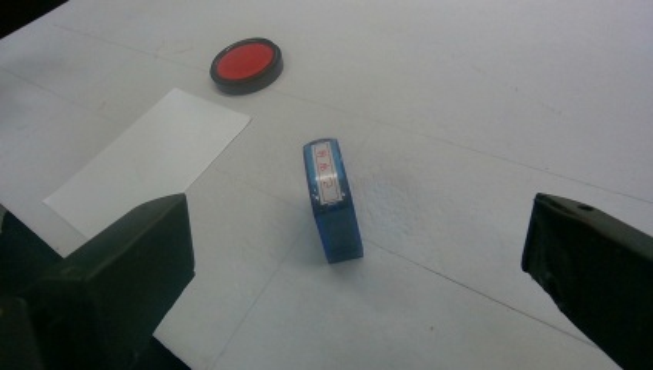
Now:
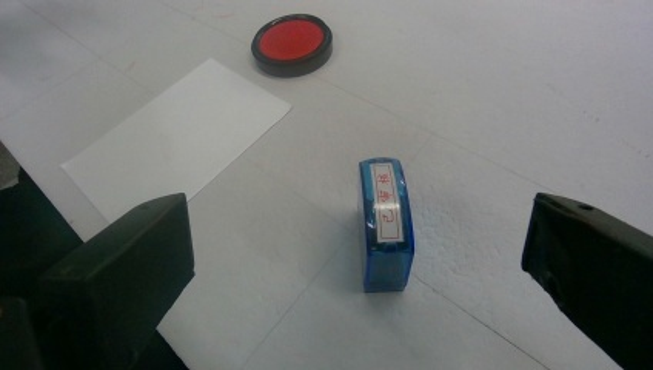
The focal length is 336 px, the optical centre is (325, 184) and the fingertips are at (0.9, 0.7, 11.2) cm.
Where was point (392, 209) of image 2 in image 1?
[330, 176]
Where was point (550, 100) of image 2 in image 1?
[476, 79]
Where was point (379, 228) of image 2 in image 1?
[321, 194]
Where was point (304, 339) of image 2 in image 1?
[279, 313]
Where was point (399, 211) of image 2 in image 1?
[336, 177]
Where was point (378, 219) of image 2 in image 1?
[319, 187]
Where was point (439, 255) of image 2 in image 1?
[392, 221]
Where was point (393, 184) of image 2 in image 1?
[330, 156]
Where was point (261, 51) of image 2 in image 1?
[219, 75]
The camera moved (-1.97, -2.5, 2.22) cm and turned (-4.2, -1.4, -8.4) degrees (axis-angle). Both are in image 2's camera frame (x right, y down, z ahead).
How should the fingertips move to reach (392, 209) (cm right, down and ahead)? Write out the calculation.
Same point in image 1: (330, 176)
Lens distortion: small
Corrected for the turn = (330, 176) rotated by (4.2, 1.4, 8.4) degrees = (341, 153)
Shift in y = 153 - 209 = -56 px
Pixels from centre = 153 - 184 = -31 px
Depth = (focal length × move down - pixels from centre × move ahead) / shift = (336 × (-2.5) - (-31) × 2.22) / (-56) = (-840 - (-68.82)) / (-56) = -771.18 / (-56) = 13.8 cm
Right of the camera = (x - centre x) × depth / focal length = (392 - 325) × 13.8 / 336 = 2.8 cm
Down from the camera = (y - centre y) × depth / focal length = (209 - 184) × 13.8 / 336 = 1.0 cm
Offset = (right, down, depth) - fingertips = (2.8, 1.0, 13.8) - (0.9, 0.7, 11.2) = (1.9, 0.3, 2.6) cm
Between the fingers? no
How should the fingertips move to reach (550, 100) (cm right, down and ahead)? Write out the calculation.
Same point in image 1: (476, 79)
Lens distortion: small
Corrected for the turn = (476, 79) rotated by (4.2, 1.4, 8.4) degrees = (506, 75)
Shift in x = 506 - 550 = -44 px
Pixels from centre = 506 - 325 = 181 px
Depth = (focal length × move right - pixels from centre × move ahead) / shift = (336 × (-1.97) - 181 × 2.22) / (-44) = (-661.92 - 401.82) / (-44) = -1063.74 / (-44) = 24.2 cm
Right of the camera ≈ 16.4 cm
Down from the camera ≈ -6.0 cm
Offset = (right, down, depth) - fingertips = (16.4, -6.0, 24.2) - (0.9, 0.7, 11.2) = (15.5, -6.7, 13.0) cm
Between the fingers? no
